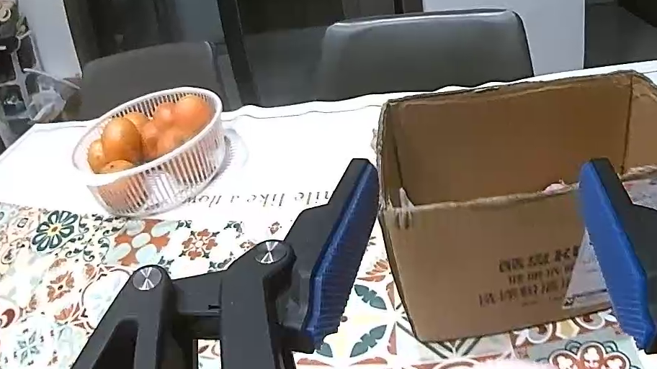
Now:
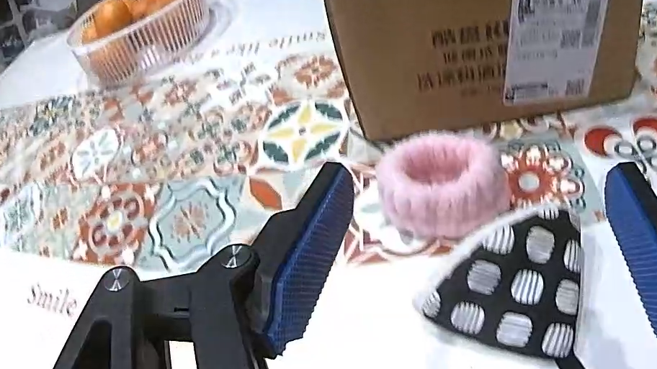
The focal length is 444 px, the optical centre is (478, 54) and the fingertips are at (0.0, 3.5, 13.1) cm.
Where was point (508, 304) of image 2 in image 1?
out of view
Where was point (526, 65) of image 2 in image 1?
[591, 277]
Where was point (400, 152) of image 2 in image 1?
out of view
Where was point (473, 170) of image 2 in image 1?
out of view
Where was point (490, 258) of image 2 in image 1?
out of view
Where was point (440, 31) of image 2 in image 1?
[509, 260]
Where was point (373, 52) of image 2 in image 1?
[435, 278]
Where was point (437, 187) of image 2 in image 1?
out of view
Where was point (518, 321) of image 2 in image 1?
out of view
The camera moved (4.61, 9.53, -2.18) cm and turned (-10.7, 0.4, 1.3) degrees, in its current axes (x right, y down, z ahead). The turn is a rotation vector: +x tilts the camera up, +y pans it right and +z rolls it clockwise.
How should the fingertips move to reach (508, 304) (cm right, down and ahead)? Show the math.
Same point in image 1: out of view, so can't triangulate
Estimated depth ≈ 20.1 cm
Right of the camera ≈ 1.5 cm
Down from the camera ≈ 12.8 cm
Offset = (right, down, depth) - fingertips = (1.5, 12.8, 20.1) - (0.0, 3.5, 13.1) = (1.5, 9.3, 7.0) cm
Between the fingers? no
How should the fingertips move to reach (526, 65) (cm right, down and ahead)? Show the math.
Same point in image 1: (591, 277)
Lens distortion: too large to triangulate
Estimated depth ≈ 33.2 cm
Right of the camera = (x - centre x) · depth / focal length = (526 - 478) · 33.2 / 444 = 3.6 cm
Down from the camera = (y - centre y) · depth / focal length = (65 - 54) · 33.2 / 444 = 0.8 cm
Offset = (right, down, depth) - fingertips = (3.6, 0.8, 33.2) - (0.0, 3.5, 13.1) = (3.6, -2.7, 20.1) cm
Between the fingers? no
